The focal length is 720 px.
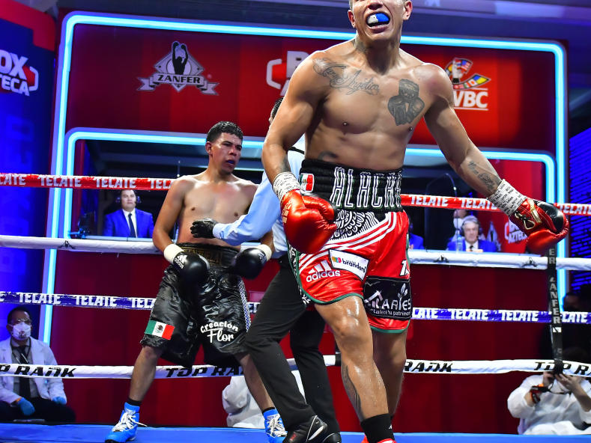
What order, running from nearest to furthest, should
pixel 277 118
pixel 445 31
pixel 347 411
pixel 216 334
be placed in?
pixel 277 118
pixel 216 334
pixel 347 411
pixel 445 31

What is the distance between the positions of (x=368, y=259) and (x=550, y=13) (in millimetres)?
7211

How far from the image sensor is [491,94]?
21.4 ft

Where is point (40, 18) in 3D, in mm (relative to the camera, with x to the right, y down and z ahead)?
(-2202, -1757, 6223)

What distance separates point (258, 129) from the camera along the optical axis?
6271 millimetres

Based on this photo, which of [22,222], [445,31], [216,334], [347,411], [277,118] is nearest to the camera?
[277,118]

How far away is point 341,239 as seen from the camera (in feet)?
6.01

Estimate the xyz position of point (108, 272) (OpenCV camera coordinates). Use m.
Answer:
(-1.33, 0.36, 5.08)

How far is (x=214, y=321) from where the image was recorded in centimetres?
279

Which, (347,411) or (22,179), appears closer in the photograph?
(22,179)

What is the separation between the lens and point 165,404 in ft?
16.4

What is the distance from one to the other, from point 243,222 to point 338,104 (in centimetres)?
94

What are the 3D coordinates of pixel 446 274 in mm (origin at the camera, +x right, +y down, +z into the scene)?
(1089, 384, 5267)

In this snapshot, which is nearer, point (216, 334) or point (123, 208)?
point (216, 334)

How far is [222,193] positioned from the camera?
305cm

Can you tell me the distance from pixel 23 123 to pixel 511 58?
4306mm

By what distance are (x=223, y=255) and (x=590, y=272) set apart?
8400 mm

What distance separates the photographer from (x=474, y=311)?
3.10m

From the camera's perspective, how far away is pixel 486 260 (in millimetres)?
3062

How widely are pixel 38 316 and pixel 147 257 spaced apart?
1.68 metres

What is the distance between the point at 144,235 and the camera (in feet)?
19.7

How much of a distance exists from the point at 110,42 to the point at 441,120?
4.63 metres

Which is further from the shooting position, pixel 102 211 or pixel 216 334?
pixel 102 211
